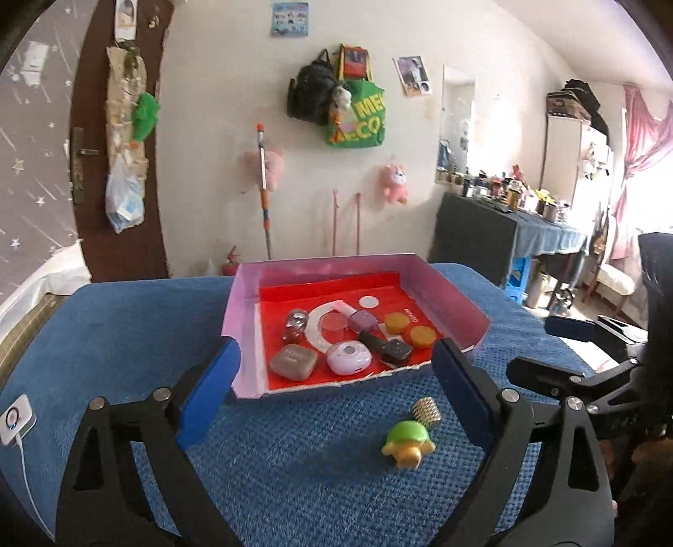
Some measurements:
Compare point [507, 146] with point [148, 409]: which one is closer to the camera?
point [148, 409]
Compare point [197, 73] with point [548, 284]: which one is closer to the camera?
point [197, 73]
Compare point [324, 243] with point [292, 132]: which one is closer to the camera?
point [292, 132]
